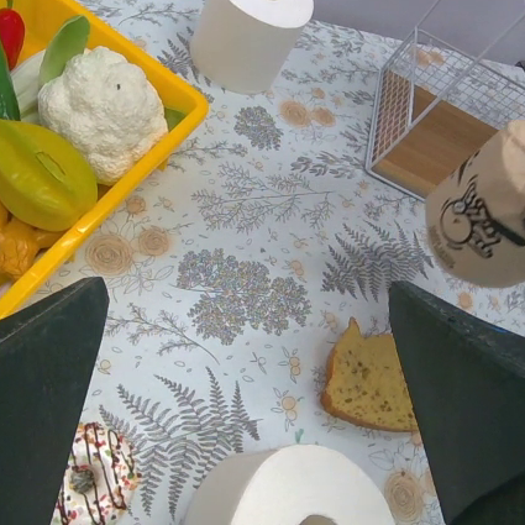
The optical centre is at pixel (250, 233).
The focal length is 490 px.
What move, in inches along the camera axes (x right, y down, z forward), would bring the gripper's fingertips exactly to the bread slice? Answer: (4.0, 4.7, 10.5)
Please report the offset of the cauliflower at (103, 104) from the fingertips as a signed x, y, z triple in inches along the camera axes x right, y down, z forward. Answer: (-4.5, -4.6, 8.9)
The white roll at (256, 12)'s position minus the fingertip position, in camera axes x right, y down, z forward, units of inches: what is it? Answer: (0.3, -9.2, 12.8)
